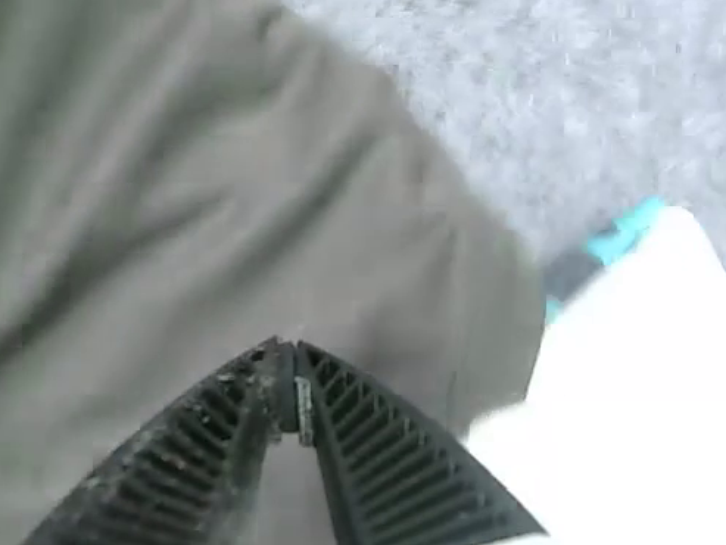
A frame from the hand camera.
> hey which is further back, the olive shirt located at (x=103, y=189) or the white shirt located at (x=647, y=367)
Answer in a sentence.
Looking at the olive shirt located at (x=103, y=189) and the white shirt located at (x=647, y=367), the one further back is the white shirt.
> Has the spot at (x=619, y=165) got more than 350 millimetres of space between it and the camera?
no
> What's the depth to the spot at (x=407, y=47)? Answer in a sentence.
The spot at (x=407, y=47) is at a depth of 201 millimetres.
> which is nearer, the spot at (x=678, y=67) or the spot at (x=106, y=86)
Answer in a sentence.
Depth-wise, of the spot at (x=678, y=67) and the spot at (x=106, y=86), the nearer is the spot at (x=106, y=86).
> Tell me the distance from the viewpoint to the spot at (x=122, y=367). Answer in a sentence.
The camera sees the spot at (x=122, y=367) at a depth of 154 millimetres.
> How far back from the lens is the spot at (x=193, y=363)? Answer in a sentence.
The camera is separated from the spot at (x=193, y=363) by 160 millimetres.
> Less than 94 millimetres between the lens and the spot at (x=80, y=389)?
no
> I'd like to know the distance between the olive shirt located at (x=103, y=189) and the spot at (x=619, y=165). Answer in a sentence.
Measured in 3D, the distance from the olive shirt located at (x=103, y=189) to the spot at (x=619, y=165) is 166 millimetres.
